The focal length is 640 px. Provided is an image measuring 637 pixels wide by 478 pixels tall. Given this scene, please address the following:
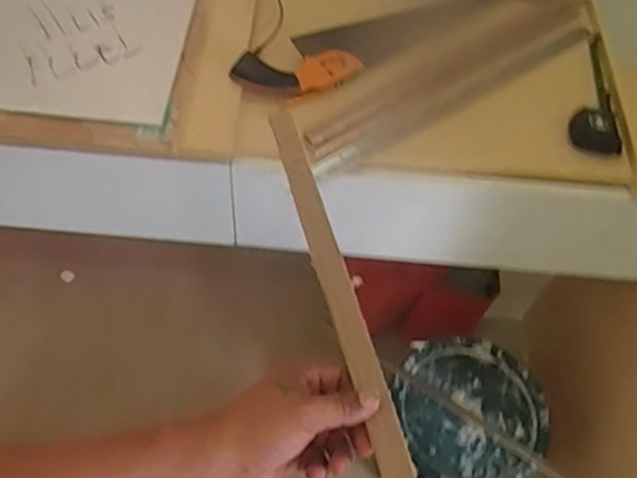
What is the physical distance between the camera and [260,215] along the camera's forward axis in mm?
1032

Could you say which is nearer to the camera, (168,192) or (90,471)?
(90,471)

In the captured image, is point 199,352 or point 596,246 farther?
point 199,352

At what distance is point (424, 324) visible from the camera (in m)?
1.488

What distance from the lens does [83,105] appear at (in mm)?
871

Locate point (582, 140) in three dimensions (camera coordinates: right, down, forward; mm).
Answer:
(374, -140, 905)

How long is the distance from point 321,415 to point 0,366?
148.4 cm

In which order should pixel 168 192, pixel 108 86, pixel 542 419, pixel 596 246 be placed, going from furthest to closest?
pixel 168 192
pixel 542 419
pixel 596 246
pixel 108 86

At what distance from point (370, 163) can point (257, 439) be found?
50.5cm

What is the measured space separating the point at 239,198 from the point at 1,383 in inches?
41.84

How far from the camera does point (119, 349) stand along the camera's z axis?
1.738m

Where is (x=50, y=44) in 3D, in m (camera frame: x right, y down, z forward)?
(-0.371, -0.270, 0.881)

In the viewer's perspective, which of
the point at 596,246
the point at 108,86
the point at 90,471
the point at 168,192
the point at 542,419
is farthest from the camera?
the point at 168,192

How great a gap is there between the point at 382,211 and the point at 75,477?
606mm

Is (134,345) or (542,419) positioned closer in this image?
(542,419)

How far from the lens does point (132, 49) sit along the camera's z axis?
2.946 ft

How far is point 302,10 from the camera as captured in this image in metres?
1.001

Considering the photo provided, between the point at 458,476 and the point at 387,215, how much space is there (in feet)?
1.793

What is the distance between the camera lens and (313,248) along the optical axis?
566mm

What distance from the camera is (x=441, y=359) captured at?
1268 millimetres

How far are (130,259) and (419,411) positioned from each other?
2.926 ft

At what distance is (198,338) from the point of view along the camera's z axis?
1.751m

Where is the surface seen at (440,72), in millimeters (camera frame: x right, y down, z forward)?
(183, -250, 960)
